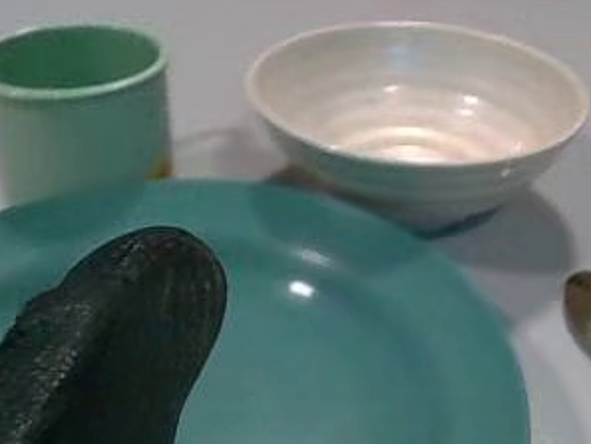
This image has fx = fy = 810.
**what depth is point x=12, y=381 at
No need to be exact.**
7 centimetres.

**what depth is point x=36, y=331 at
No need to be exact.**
7 centimetres.

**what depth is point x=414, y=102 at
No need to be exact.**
42 centimetres.

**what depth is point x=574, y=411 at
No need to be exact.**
28 centimetres.

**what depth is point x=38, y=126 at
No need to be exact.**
33 centimetres.

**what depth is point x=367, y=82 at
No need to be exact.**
43 centimetres.

